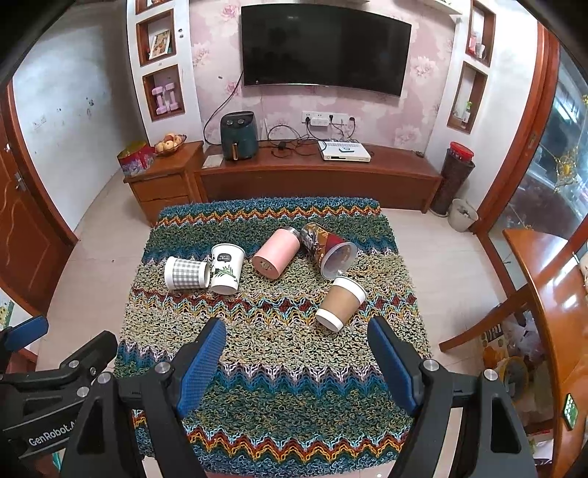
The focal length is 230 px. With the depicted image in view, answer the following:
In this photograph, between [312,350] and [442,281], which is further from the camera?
[442,281]

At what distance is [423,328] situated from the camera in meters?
0.407

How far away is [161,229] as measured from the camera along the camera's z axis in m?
0.559

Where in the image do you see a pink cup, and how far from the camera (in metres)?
(276, 250), 0.445 metres

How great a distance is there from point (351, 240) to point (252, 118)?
1.112 meters

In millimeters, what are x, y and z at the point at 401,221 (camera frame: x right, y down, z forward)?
(775, -279, 1550)

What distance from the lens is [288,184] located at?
4.620 feet

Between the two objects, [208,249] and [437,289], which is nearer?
[208,249]

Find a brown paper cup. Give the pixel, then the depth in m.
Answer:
(341,303), 0.381 m

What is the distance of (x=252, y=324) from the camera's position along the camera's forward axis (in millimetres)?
406

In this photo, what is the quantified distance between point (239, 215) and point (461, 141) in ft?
6.118

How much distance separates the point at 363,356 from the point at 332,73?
1548mm

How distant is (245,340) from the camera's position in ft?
1.286

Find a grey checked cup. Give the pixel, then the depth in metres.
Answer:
(185, 273), 0.410 metres

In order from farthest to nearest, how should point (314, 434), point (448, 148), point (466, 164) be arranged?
point (448, 148)
point (466, 164)
point (314, 434)

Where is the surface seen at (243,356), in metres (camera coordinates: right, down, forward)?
(-0.097, 0.173, 0.373)

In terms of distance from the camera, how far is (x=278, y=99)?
1.272 m

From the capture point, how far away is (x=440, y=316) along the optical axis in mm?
1108

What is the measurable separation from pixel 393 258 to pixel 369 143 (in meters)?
1.428

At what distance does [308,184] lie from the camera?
1.412 meters

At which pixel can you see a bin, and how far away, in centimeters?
(463,214), 141.5 centimeters

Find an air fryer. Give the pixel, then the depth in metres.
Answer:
[238, 135], 1.188 metres

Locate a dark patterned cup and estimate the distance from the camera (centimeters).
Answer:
(328, 248), 43.2 centimeters
